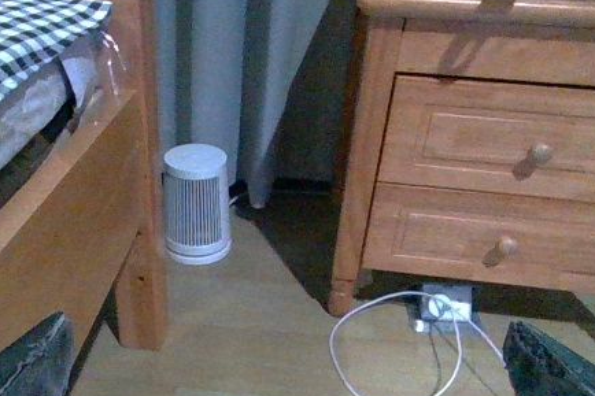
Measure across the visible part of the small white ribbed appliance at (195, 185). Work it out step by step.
True size ≈ 22.2 cm
Edges: (194, 143), (198, 264)
Apparent size = √((198 − 194)² + (264 − 143)²) = 121 px
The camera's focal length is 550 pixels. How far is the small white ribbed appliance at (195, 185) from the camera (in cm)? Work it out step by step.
Distance = focal length × true size / apparent size = 550 × 22.2 / 121 = 100.9 cm
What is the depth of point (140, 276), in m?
0.742
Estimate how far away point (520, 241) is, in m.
0.760
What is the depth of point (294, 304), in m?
0.926
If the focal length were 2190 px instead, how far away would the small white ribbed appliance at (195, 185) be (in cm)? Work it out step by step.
Distance = focal length × true size / apparent size = 2190 × 22.2 / 121 = 401.8 cm
